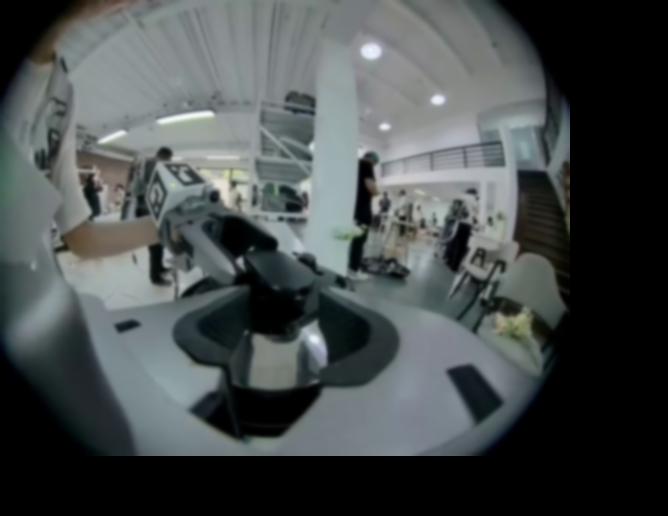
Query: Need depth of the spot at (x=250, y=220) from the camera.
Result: ~20.6 centimeters
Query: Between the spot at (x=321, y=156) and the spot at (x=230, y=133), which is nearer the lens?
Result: the spot at (x=321, y=156)
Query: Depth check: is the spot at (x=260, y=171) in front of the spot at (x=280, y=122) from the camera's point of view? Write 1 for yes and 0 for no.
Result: 0
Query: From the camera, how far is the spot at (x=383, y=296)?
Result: ~112.9 centimeters
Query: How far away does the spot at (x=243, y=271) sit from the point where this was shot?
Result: ~12.9 centimeters
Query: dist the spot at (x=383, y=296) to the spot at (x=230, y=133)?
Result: ~459.1 centimeters
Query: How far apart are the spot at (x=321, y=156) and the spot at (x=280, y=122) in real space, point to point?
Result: ~65.3 centimeters
